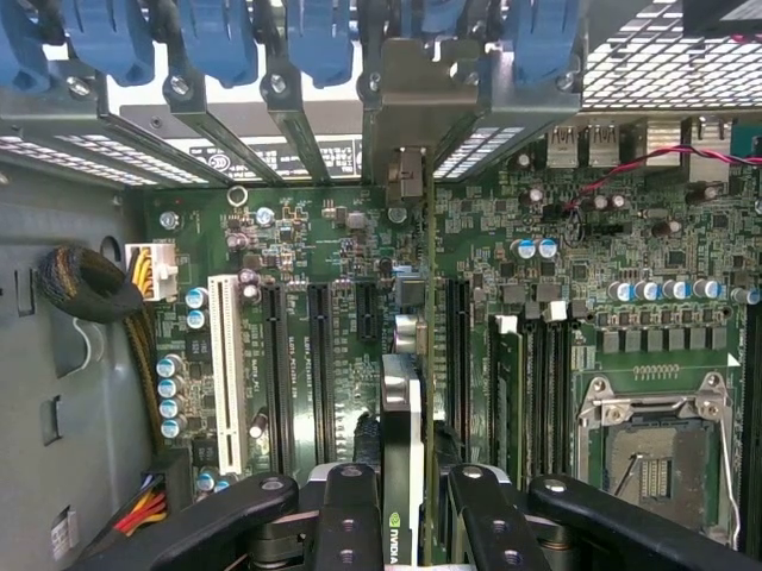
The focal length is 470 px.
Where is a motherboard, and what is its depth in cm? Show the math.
Location: (588, 357)
Edges: (158, 349), (746, 355)
Apparent size = √((746 - 158)² + (355 - 349)²) = 588 px
True size ≈ 27.4 cm
Depth = focal length × true size / apparent size = 470 × 27.4 / 588 = 21.9 cm
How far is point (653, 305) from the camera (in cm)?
21.7
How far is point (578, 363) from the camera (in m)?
0.217
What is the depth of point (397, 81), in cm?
9.7
